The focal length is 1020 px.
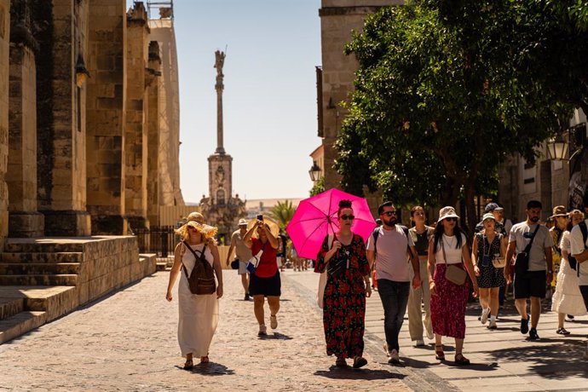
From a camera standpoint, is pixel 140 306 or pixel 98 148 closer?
pixel 140 306

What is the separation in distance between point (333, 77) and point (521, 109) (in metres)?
27.2

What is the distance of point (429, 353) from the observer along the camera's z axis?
437 inches

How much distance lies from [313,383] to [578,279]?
394 centimetres

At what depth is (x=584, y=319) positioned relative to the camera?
14.8 meters

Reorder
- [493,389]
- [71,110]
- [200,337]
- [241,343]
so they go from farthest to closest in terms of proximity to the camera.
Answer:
[71,110] → [241,343] → [200,337] → [493,389]

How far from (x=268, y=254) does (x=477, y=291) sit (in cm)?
404

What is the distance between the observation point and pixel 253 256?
13.8 metres

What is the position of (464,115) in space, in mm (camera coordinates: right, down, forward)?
(2553, -1203, 15258)

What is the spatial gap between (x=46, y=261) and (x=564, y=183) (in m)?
16.0

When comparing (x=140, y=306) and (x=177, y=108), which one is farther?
(x=177, y=108)

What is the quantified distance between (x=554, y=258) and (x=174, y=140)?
50968mm

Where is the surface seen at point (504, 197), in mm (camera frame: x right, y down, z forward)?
(7407, 45, 36000)

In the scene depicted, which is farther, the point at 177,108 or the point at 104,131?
the point at 177,108

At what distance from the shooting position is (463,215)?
105 ft

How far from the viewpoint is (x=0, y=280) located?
16500mm

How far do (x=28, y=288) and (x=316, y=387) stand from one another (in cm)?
844

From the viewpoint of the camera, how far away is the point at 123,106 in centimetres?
2967

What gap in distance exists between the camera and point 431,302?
10570 mm

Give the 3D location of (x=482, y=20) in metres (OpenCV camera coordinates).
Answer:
(2.22, -2.06, 12.02)

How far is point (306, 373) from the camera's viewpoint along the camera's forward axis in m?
9.55

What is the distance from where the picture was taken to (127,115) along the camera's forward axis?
35.5 meters

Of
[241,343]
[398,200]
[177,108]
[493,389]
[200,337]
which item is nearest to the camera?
[493,389]
